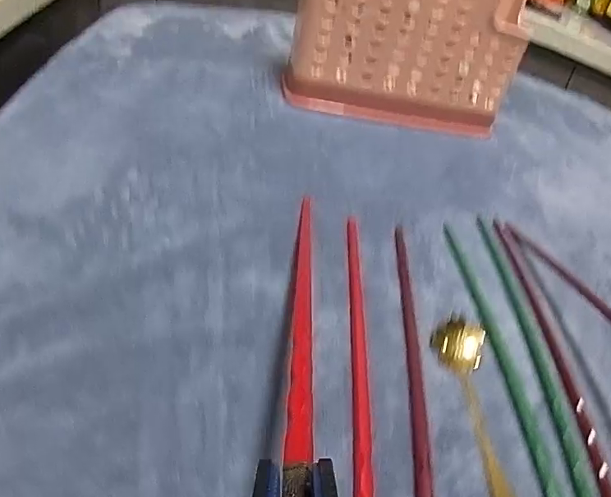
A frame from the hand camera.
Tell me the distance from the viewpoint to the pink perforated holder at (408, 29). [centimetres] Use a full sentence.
The z-distance from the camera to the pink perforated holder at (408, 29) is 35.0cm.

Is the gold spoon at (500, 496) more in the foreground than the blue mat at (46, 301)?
yep

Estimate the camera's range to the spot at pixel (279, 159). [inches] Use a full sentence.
The spot at pixel (279, 159) has a depth from the camera of 13.1in.

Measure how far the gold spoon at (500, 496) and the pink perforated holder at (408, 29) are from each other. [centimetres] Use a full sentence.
distance from the gold spoon at (500, 496) to the pink perforated holder at (408, 29) is roughly 31.5cm

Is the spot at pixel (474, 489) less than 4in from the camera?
nope

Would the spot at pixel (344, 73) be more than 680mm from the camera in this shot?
nope

